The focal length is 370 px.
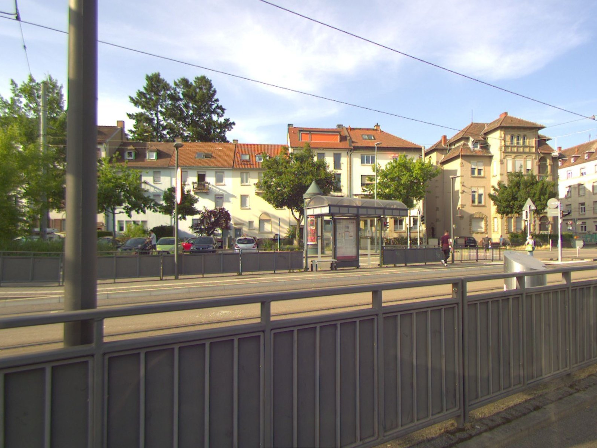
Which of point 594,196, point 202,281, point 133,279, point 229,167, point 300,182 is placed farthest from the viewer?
point 594,196

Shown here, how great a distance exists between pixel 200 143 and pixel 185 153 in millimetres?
3057

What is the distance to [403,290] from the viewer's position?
32.8ft

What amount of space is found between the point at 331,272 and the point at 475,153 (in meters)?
46.7

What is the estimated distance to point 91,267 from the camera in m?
11.7

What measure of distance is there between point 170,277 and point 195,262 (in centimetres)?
140

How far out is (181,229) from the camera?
47.5 metres

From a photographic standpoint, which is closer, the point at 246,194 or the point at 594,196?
the point at 246,194

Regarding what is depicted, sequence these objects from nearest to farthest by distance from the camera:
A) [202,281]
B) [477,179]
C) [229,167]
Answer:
1. [202,281]
2. [229,167]
3. [477,179]

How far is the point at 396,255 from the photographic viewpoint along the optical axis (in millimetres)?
18167

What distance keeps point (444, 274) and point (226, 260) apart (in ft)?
27.1

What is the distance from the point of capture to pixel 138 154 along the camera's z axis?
48.4 meters

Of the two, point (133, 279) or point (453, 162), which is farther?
point (453, 162)

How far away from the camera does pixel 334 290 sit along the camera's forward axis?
33.1 ft

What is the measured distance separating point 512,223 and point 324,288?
48.4 meters

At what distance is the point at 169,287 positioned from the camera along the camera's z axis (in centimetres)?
1005

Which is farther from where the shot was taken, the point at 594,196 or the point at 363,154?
the point at 594,196

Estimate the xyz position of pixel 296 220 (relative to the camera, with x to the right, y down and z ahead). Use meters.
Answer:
(-0.17, -0.33, 39.72)

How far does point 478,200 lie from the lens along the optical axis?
169 feet

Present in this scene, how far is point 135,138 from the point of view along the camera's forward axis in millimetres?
57902

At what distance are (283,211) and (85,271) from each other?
37.6 m

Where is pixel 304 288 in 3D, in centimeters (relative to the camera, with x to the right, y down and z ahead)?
(18, 176, 1044)

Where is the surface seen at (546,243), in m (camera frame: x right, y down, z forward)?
(26.17, 1.94, 38.26)
